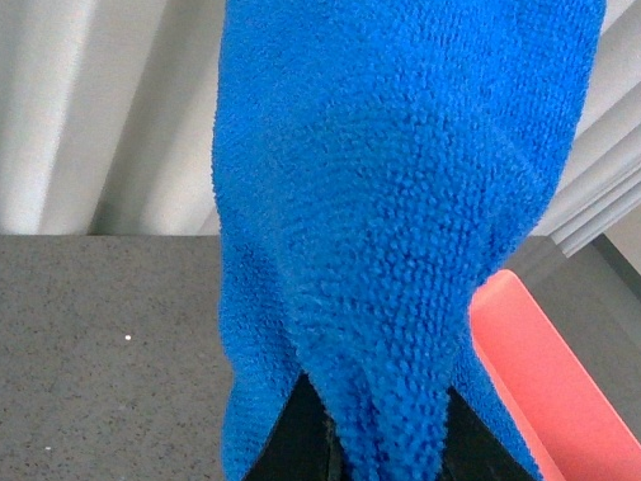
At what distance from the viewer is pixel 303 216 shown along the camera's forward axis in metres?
0.083

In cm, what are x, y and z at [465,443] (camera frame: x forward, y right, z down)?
(6.8, 1.9, 2.7)

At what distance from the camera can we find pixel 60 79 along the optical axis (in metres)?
0.358

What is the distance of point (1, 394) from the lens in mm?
370

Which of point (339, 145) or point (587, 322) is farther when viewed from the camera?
point (587, 322)

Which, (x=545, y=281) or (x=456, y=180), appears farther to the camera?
(x=545, y=281)

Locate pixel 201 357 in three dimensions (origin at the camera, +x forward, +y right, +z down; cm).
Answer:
(48.1, -11.4, 11.1)

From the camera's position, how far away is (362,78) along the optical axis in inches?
3.56

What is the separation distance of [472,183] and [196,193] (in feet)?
1.492

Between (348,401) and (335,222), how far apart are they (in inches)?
1.03

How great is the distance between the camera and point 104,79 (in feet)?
1.216

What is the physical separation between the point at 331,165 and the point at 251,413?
0.208 ft

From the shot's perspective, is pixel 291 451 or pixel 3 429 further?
pixel 3 429

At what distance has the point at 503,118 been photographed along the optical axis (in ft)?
0.330

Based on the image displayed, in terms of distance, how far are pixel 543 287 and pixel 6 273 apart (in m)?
0.902

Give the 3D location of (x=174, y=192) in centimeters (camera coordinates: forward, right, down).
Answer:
(50.3, -14.6, -4.8)

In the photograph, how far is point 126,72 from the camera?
0.380 metres

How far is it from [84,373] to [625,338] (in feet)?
3.364

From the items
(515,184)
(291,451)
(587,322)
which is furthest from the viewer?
(587,322)

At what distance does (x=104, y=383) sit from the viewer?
0.415 metres

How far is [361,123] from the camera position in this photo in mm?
84

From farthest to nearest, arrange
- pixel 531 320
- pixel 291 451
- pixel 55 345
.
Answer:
pixel 531 320 > pixel 55 345 > pixel 291 451

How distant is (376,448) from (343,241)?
29 millimetres
